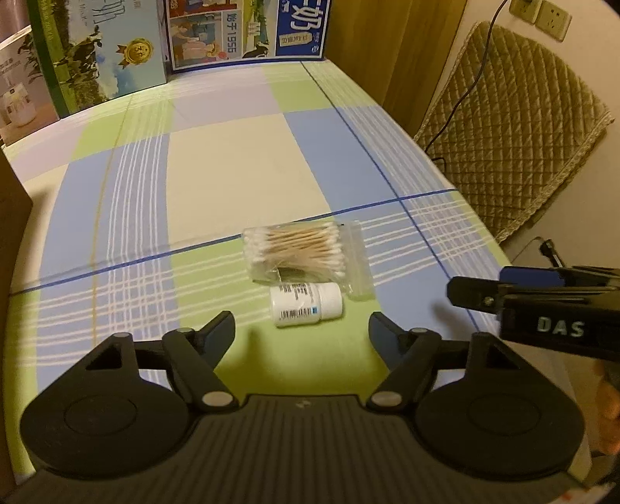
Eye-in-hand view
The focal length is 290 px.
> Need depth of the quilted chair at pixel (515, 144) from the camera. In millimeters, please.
508 millimeters from the camera.
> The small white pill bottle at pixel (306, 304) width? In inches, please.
1.1 inches wide.
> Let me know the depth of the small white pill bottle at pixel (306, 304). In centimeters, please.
Roughly 18.4 centimeters.
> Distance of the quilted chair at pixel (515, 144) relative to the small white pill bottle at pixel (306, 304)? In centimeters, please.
It comes to 65.0 centimeters.
